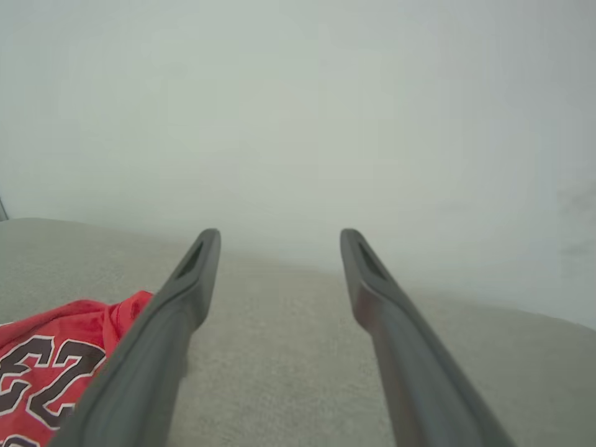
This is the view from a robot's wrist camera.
What's the depth of point column 183, row 113 in this frame?
(a) 38.5 inches (b) 62.2 inches (c) 23.9 inches (d) 100.3 inches
(c) 23.9 inches
what is distance between point column 540, row 423 and point column 410, row 385
(a) 37.2 inches (b) 21.4 inches (c) 12.4 inches
(c) 12.4 inches
Would point column 410, row 385 be more than 2 inches from the camera in this shot?
(a) Yes (b) No
(a) Yes
Is point column 233, row 201 or is point column 386, row 338 the farther one from the camera?
(a) point column 233, row 201 (b) point column 386, row 338
(a) point column 233, row 201
